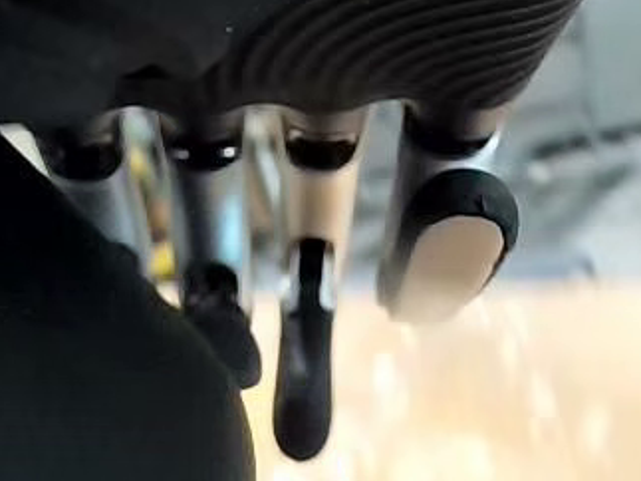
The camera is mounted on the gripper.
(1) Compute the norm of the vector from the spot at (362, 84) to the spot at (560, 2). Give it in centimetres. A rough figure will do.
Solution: 2
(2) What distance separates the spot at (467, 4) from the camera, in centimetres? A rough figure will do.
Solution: 8
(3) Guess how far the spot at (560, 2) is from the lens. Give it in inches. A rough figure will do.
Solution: 3
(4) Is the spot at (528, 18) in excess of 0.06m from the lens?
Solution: Yes.
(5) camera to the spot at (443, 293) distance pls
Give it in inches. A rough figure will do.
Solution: 5
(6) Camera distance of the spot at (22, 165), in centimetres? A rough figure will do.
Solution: 7
